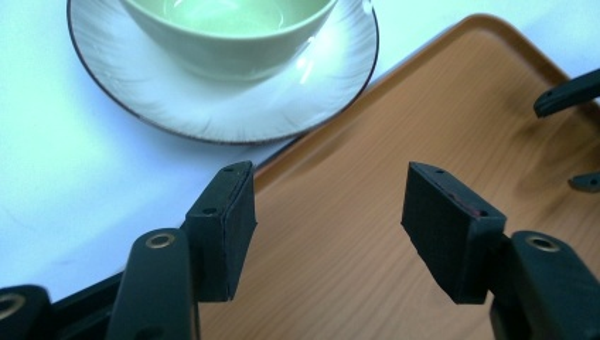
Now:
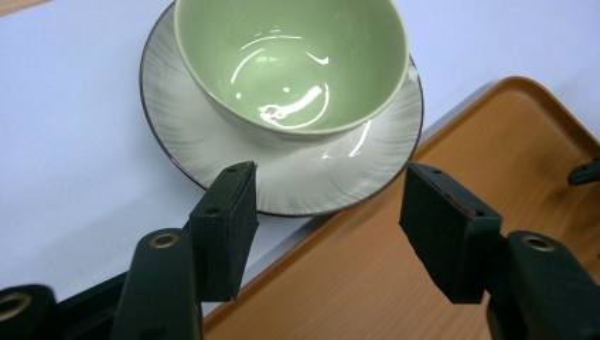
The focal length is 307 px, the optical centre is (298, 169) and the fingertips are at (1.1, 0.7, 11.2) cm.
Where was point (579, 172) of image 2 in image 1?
[544, 98]
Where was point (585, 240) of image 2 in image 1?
[558, 172]
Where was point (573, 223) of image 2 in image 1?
[545, 156]
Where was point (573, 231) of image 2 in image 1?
[545, 164]
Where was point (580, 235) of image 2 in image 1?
[553, 168]
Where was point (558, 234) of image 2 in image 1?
[529, 168]
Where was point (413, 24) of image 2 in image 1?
out of view
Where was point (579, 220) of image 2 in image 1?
[551, 153]
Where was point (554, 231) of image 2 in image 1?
[526, 163]
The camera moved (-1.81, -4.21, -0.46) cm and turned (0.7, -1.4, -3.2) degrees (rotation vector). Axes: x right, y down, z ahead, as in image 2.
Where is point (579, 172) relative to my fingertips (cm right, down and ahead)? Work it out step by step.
Match in image 1: (544, 98)
Lens distortion: small
Without the rotation = (544, 98) rotated by (-0.7, 1.4, 3.2) degrees = (559, 115)
Shift in y = 115 − 172 = -57 px
Pixels from centre = 115 − 169 = -54 px
Depth = (focal length × move down − pixels from centre × move ahead) ÷ shift = (307 × (-4.21) − (-54) × (-0.46)) ÷ (-57) = (-1292.47 − 24.84) ÷ (-57) = -1317.31 ÷ (-57) = 23.1 cm
Right of the camera ≈ 21.4 cm
Down from the camera ≈ 0.2 cm
From the fingertips = (right, down, depth) − fingertips = (21.4, 0.2, 23.1) − (1.1, 0.7, 11.2) = (20.3, -0.5, 11.9) cm
Is that point where the fingertips would close? no
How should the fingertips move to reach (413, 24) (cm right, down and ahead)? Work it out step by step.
Match in image 1: out of view, so can't triangulate
Estimated depth ≈ 29.3 cm
Right of the camera = (x − centre x) × depth ÷ focal length = (413 − 298) × 29.3 ÷ 307 = 11.0 cm
Down from the camera = (y − centre y) × depth ÷ focal length = (24 − 169) × 29.3 ÷ 307 = -13.8 cm
From the fingertips = (right, down, depth) − fingertips = (11.0, -13.8, 29.3) − (1.1, 0.7, 11.2) = (9.9, -14.5, 18.1) cm
Is that point where the fingertips would close? no
